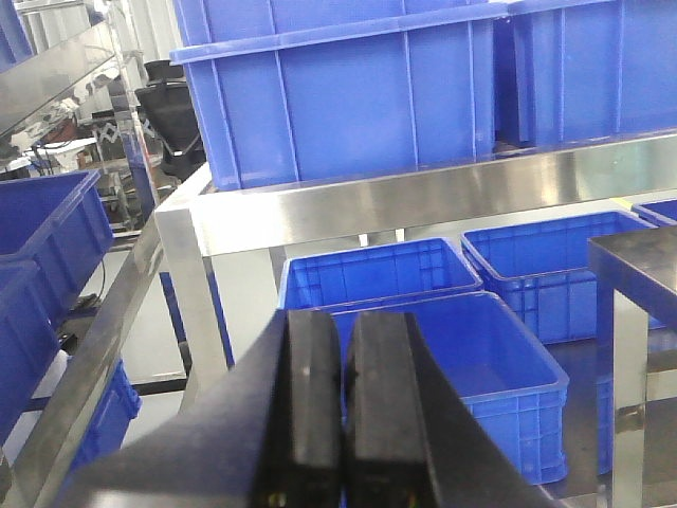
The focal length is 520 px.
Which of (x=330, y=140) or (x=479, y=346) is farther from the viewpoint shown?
(x=479, y=346)

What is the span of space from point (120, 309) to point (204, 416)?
3.052ft

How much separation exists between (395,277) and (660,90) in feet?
2.72

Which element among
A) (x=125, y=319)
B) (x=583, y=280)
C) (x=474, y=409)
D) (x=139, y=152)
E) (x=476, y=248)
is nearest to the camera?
(x=474, y=409)

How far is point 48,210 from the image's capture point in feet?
3.62

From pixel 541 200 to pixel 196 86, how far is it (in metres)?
0.38

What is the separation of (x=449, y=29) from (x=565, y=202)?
217mm

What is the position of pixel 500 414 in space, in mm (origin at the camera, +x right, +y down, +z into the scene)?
(239, 252, 725)

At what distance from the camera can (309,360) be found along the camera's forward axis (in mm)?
99

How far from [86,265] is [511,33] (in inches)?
33.88

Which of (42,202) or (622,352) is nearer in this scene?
(622,352)

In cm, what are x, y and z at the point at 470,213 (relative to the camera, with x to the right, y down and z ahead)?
(15.1, -1.9, 55.4)

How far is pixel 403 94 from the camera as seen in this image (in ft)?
1.83

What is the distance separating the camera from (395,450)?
7.4cm

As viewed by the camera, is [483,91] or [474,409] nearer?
[483,91]

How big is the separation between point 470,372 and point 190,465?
1030 millimetres

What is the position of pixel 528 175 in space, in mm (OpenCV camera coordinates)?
(207, -58, 541)

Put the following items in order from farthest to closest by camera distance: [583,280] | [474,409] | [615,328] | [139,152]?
[139,152]
[583,280]
[474,409]
[615,328]

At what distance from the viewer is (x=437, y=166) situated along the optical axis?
547mm

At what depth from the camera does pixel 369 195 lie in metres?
0.54

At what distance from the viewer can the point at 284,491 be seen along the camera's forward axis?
7.7 centimetres

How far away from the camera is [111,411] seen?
1139mm

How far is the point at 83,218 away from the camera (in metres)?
1.03
